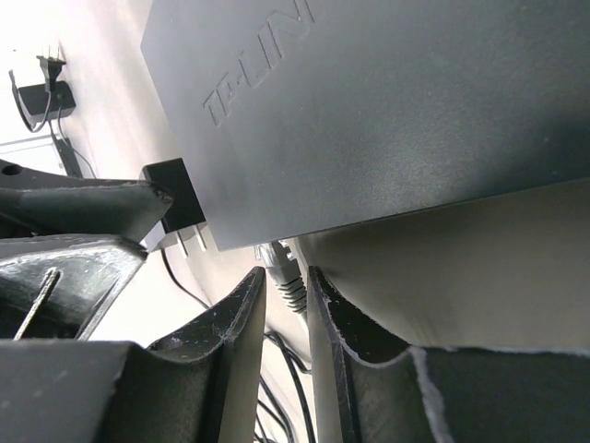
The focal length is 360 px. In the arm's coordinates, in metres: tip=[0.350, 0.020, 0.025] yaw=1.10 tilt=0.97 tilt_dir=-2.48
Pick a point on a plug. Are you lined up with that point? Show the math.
Plug: at (277, 259)
Spot straight below the gripper: (285, 273)
Gap right in the picture ≈ -0.002 m
Gap up in the picture ≈ 0.007 m
Picture right, in the arm's axes = (cos(yaw), sin(yaw)) = (cos(1.10), sin(1.10)) = (0.454, 0.891)
Picture up, in the arm's axes = (-sin(yaw), cos(yaw)) = (-0.891, 0.454)
Move = gap right × picture right + gap up × picture up = -0.002 × (0.454, 0.891) + 0.007 × (-0.891, 0.454) = (-0.007, 0.001) m
New position = tip + move = (0.350, 0.020) + (-0.007, 0.001) = (0.343, 0.021) m
Distance to move = √((-0.007)² + 0.001²) = 0.007 m
Lined up (within 0.02 m)? 0.007 < 0.02, so yes
